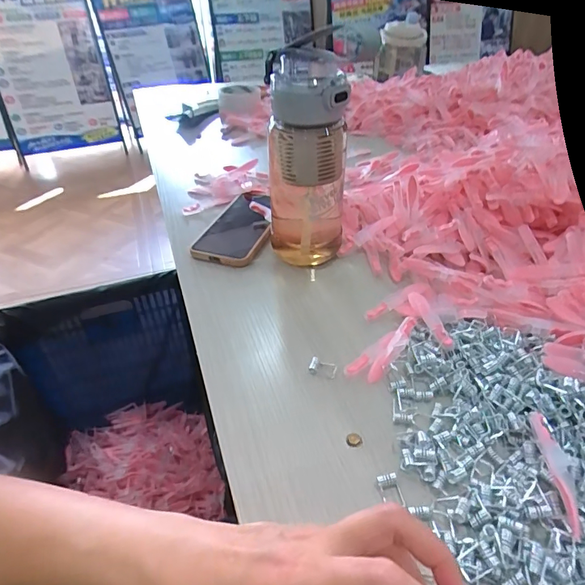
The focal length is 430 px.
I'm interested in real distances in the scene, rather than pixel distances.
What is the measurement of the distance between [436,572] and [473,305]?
0.258 m

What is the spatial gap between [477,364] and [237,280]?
0.839 ft

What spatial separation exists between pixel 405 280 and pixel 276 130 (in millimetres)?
205

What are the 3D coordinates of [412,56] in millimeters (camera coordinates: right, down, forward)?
(279, -546, 997)

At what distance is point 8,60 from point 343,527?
2241 millimetres

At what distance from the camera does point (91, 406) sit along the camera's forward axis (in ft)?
3.780

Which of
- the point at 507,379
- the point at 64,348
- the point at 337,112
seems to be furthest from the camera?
the point at 64,348

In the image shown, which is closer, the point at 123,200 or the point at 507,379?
the point at 507,379

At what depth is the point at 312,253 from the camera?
493mm

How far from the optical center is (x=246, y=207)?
0.569 m

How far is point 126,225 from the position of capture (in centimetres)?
188.3

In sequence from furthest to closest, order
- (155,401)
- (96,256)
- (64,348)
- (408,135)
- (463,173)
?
1. (96,256)
2. (155,401)
3. (64,348)
4. (408,135)
5. (463,173)

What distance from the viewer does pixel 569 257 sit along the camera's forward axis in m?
0.429

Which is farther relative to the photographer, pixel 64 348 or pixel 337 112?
pixel 64 348

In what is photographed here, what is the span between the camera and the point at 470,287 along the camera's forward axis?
1.377 feet

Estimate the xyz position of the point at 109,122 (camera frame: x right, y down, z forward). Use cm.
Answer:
(-97.4, -90.2, 228.5)

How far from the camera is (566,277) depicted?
1.333ft

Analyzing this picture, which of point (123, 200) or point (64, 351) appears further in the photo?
point (123, 200)

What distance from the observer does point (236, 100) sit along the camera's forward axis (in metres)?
0.852

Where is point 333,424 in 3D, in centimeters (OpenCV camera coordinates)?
(3.2, 10.3, 33.6)

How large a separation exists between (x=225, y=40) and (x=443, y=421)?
7.017ft

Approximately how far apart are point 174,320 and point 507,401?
3.054 feet

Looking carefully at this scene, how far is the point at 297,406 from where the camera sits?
0.353m
